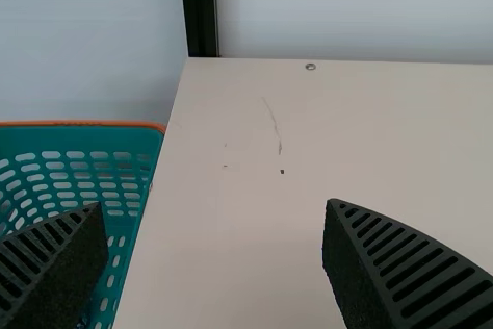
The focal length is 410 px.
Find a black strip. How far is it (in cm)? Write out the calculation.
Pixel: (195, 28)
Edge pixels: (184, 11), (215, 9)
Size in pixels = √((215 - 184)² + (11 - 9)²) = 31 px
Physical size ≈ 4.0 cm
Depth = focal length × physical size / size in pixels = 410 × 4.0 / 31 = 52.9 cm
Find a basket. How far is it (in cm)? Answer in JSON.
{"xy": [15, 174], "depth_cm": 57.0}
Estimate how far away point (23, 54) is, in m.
0.62
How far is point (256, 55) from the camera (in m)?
0.60
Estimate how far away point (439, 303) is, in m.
0.09
